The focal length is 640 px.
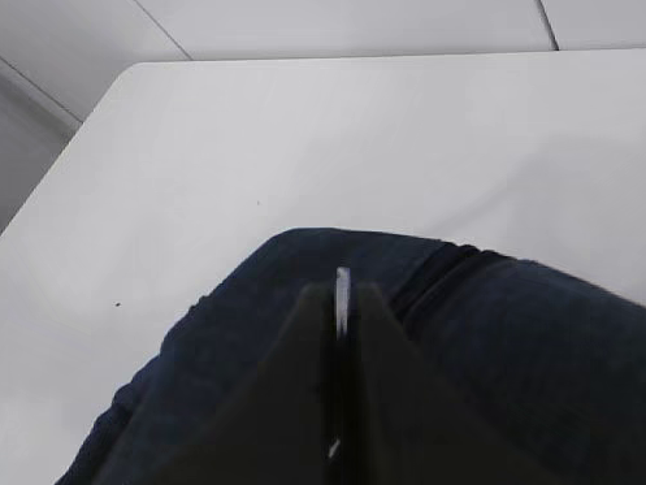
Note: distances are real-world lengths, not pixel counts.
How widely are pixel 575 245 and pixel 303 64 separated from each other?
323 mm

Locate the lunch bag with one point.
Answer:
(549,347)

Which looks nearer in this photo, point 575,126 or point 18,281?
point 575,126

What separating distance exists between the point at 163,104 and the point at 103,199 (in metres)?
0.122

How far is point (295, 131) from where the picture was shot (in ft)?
1.731

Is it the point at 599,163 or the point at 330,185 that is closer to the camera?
the point at 599,163

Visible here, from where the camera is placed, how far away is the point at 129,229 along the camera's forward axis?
0.579 m

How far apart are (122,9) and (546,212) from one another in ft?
1.430

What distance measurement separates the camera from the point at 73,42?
68.5 centimetres

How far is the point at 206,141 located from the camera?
23.38 inches

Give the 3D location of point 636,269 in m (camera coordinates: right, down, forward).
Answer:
(0.156, 0.013, 0.317)

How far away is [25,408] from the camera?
0.513 metres

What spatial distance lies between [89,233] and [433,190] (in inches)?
13.87

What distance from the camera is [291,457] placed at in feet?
0.228

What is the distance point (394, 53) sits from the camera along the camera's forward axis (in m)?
0.478

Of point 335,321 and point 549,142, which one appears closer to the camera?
point 335,321

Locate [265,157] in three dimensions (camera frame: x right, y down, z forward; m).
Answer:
(-0.048, -0.071, 0.532)

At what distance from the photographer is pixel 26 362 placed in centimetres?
55.0
